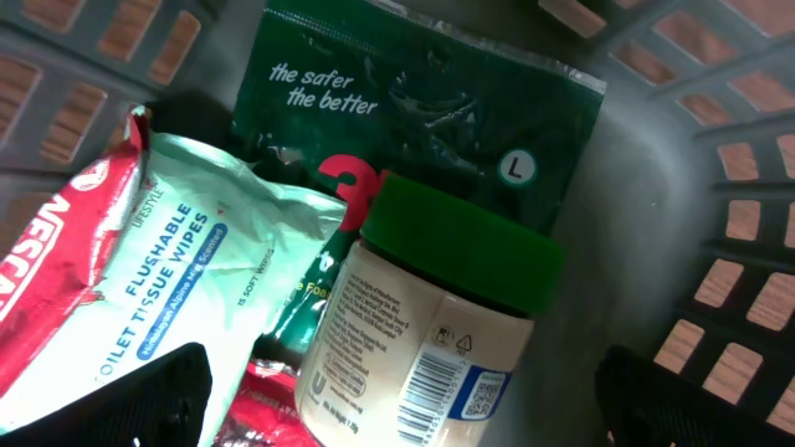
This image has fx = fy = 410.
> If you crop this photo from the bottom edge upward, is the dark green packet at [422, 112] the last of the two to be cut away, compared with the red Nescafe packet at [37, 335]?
yes
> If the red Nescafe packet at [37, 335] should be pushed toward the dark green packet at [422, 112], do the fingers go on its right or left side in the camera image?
left
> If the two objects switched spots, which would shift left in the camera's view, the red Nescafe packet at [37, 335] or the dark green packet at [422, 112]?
the dark green packet
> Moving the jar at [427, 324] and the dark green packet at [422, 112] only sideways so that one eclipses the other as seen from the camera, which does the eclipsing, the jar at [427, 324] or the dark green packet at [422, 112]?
the jar
